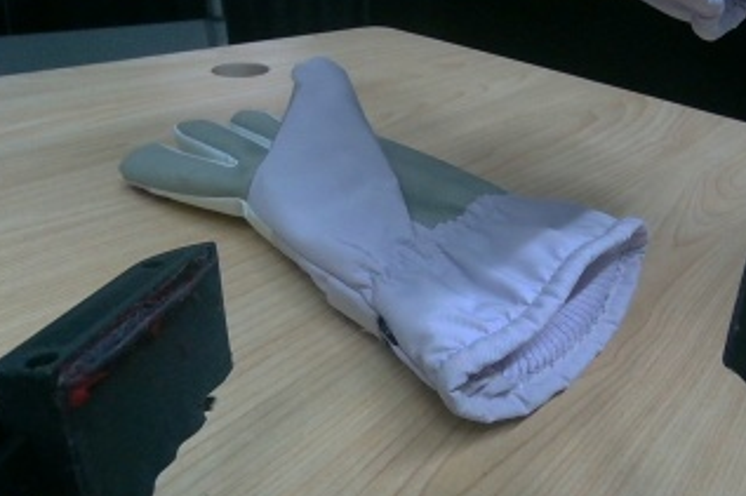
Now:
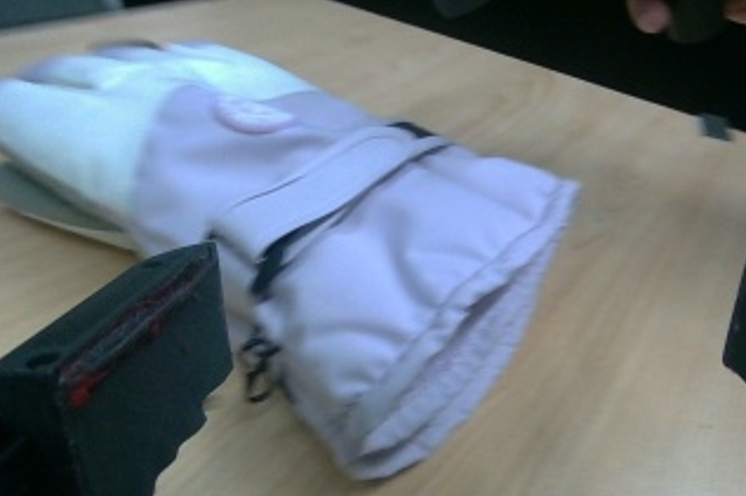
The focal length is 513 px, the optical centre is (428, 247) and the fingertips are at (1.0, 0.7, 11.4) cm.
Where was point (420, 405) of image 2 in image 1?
[519, 369]
